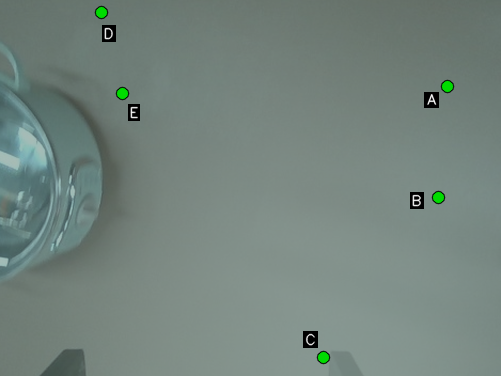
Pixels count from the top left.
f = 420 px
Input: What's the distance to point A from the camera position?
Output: It's about 546 mm away.
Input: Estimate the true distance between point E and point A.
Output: Just about 423 mm.
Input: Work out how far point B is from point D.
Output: It comes to 508 mm.
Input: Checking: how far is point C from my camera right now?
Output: I'd estimate 593 mm.
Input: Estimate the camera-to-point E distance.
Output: 560 mm, roughly.
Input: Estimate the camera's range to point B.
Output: Roughly 562 mm from the viewpoint.
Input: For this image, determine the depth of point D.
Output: Depth: 549 mm.
